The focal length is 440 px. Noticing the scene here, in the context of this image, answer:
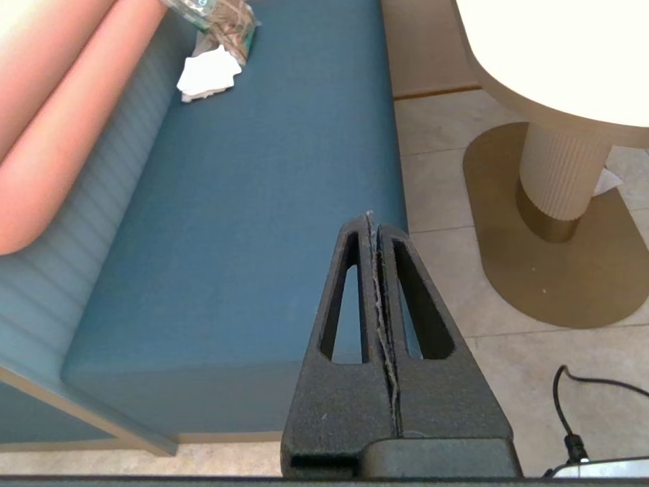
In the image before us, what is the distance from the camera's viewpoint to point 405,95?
156.6 centimetres

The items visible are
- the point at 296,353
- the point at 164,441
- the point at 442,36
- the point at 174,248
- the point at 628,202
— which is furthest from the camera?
the point at 442,36

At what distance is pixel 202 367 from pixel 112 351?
0.146 meters

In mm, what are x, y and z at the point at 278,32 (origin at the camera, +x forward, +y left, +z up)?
(1092, 114, 521)

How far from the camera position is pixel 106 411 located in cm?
72.4

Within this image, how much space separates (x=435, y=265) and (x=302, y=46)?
2.028ft

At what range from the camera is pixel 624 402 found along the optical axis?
855 mm

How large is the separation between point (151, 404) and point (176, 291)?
20.4 centimetres

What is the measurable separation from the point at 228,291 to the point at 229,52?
26.58 inches

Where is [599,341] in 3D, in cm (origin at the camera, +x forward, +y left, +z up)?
(93.0, -59.2, -21.1)

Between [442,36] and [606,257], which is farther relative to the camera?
[442,36]

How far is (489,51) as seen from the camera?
15.51 inches

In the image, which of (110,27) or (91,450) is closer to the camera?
(110,27)

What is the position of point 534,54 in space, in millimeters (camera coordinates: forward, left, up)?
(380, -183, 164)

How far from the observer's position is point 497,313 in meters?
1.005

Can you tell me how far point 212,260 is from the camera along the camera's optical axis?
685 mm

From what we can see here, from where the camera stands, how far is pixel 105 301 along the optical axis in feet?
2.234

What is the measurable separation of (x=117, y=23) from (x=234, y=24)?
35.5 centimetres

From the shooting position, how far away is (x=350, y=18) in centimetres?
105.8

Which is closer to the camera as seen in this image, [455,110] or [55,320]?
[55,320]

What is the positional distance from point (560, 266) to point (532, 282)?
0.082 metres

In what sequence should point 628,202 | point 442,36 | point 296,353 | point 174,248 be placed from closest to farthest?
point 296,353 < point 174,248 < point 628,202 < point 442,36

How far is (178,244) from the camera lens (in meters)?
0.721
